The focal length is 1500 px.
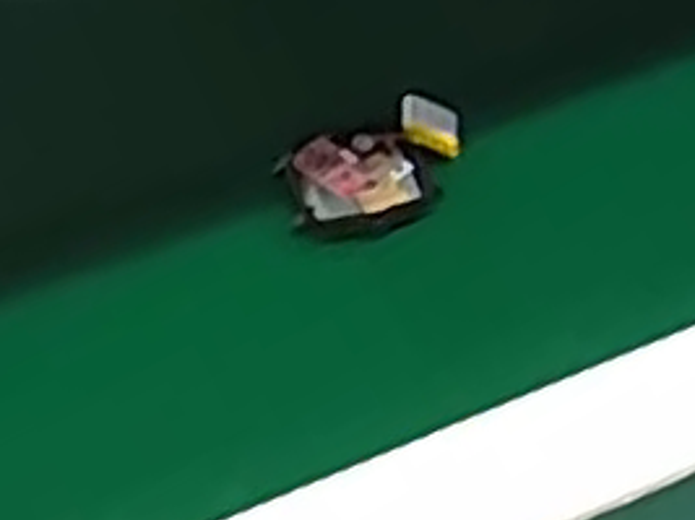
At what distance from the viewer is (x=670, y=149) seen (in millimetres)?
505

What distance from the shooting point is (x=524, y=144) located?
0.500 m

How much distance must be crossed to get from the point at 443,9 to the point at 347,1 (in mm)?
92

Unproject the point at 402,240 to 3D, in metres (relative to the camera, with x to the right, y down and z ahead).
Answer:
(0.017, -0.006, 0.470)

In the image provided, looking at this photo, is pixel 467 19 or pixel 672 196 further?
pixel 467 19

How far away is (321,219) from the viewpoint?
0.469 m

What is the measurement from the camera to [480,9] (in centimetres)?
142.4

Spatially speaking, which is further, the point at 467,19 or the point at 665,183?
the point at 467,19

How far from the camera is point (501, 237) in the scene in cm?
48.3

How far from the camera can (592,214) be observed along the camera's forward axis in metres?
0.494

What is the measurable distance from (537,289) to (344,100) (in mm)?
949

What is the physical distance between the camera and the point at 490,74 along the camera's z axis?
4.714 ft

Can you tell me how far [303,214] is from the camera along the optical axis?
47.0cm

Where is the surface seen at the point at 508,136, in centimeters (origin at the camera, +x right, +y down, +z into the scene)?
(5.3, -4.1, 49.8)

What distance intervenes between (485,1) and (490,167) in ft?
3.181

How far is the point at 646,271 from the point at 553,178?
45 mm

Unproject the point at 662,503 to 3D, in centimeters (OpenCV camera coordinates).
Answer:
(8.7, 6.7, 41.2)

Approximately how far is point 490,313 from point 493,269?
0.053ft

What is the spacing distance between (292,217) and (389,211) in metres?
0.030

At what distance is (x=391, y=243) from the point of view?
0.469 meters
